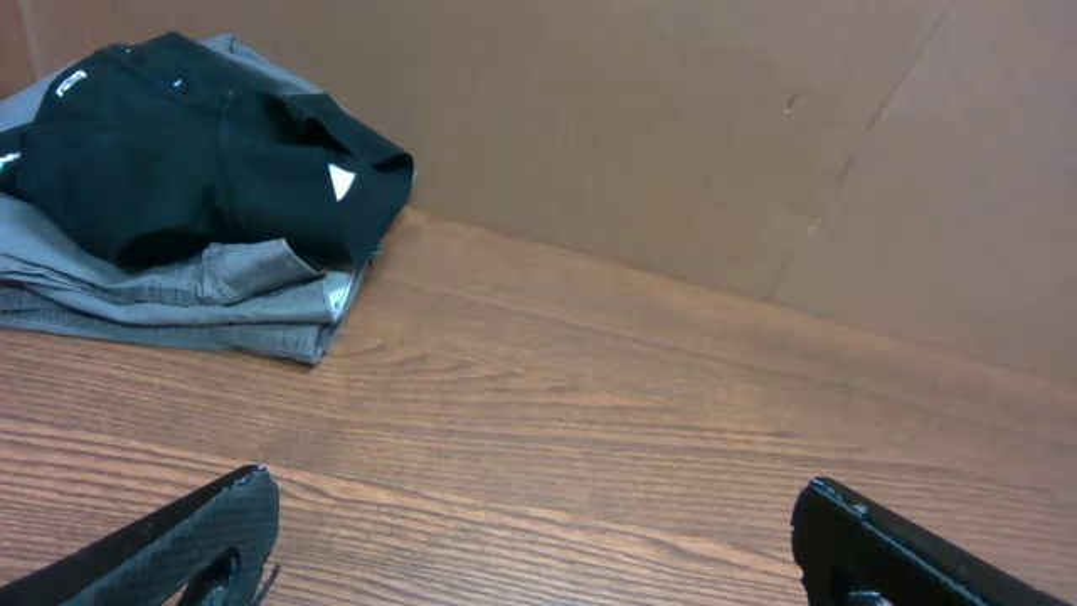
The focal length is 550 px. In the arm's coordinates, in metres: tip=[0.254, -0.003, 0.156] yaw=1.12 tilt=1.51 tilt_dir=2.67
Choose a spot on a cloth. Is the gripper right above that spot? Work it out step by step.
Cloth: at (177, 160)
Where the gripper would land: below the picture
Offset right in the picture: about -0.209 m
Offset up in the picture: about 0.263 m
Picture right, in the arm's axes = (cos(yaw), sin(yaw)) = (cos(1.12), sin(1.12)) = (0.436, 0.900)
Picture up, in the arm's axes = (-sin(yaw), cos(yaw)) = (-0.900, 0.436)
Move = offset right * picture right + offset up * picture up = -0.209 * (0.436, 0.900) + 0.263 * (-0.900, 0.436) = (-0.328, -0.073) m
New position = tip + move = (0.254, -0.003) + (-0.328, -0.073) = (-0.074, -0.076) m
Length of the move = sqrt((-0.328)^2 + (-0.073)^2) = 0.336 m
Lined up (within 0.02 m)? 0.336 >= 0.02, so no
